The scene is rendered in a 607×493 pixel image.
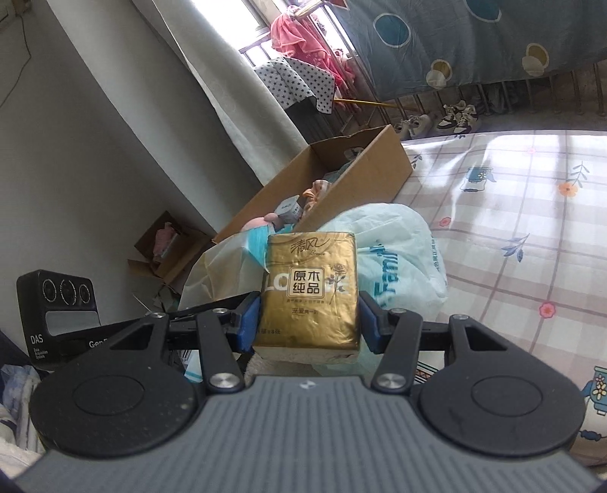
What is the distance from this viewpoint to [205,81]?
0.946 metres

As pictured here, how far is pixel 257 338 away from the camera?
117 millimetres

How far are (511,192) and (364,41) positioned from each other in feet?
5.522

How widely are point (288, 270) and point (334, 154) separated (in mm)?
693

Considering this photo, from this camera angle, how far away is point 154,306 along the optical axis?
54.13 inches

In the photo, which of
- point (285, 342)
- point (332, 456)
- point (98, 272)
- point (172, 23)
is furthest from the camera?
point (98, 272)

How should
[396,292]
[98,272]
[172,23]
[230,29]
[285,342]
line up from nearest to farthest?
[285,342], [396,292], [172,23], [98,272], [230,29]

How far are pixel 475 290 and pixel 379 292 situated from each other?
0.158m

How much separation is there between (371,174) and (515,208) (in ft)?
0.923

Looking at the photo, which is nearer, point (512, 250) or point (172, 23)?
point (512, 250)

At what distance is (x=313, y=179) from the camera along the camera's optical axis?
0.823 m

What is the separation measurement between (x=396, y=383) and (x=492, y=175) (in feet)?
1.764

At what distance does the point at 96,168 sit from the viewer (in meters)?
1.261

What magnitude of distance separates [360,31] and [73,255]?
7.456ft

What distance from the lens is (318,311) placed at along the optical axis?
4.72 inches

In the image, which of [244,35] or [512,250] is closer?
[512,250]

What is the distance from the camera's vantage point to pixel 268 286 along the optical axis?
13.0 cm

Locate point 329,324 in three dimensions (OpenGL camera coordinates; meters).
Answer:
(0.008, -0.039, -0.117)

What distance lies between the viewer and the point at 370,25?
144.5cm

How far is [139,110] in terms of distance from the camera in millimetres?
871

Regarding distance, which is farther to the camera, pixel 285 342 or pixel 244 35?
pixel 244 35

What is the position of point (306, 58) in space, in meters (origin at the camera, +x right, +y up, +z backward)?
(-0.028, 1.329, -1.890)

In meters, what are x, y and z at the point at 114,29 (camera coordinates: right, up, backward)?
(-0.792, 0.821, -0.703)
